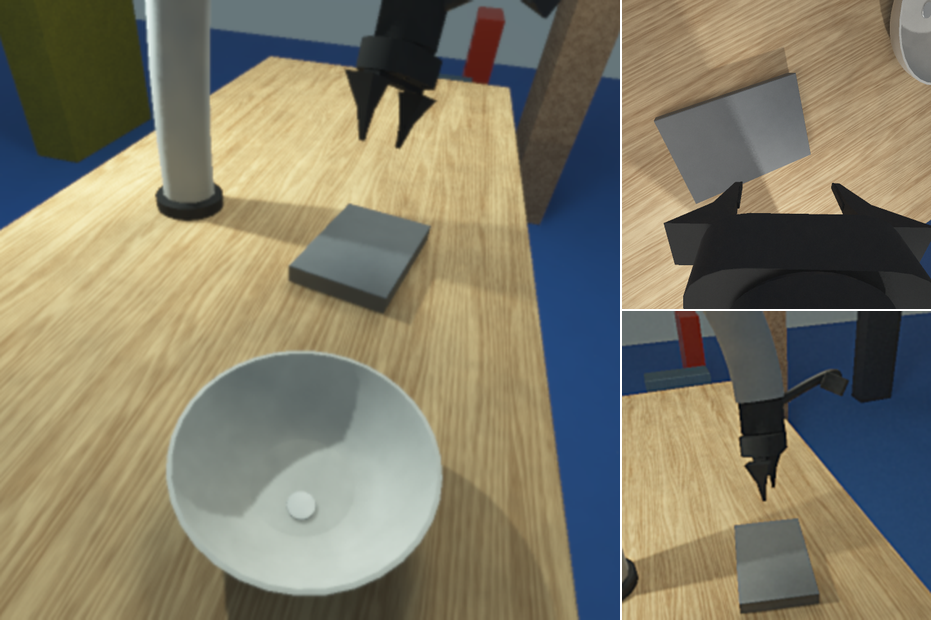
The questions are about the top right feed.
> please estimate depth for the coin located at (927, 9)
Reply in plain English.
The estimated depth of the coin located at (927, 9) from the camera is 327 mm.
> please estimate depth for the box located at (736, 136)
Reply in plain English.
The estimated depth of the box located at (736, 136) from the camera is 259 mm.
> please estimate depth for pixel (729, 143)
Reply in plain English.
The estimated depth of pixel (729, 143) from the camera is 258 mm.
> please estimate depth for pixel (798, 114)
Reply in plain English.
The estimated depth of pixel (798, 114) from the camera is 282 mm.
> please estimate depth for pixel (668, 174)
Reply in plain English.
The estimated depth of pixel (668, 174) from the camera is 262 mm.
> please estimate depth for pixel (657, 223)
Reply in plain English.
The estimated depth of pixel (657, 223) from the camera is 278 mm.
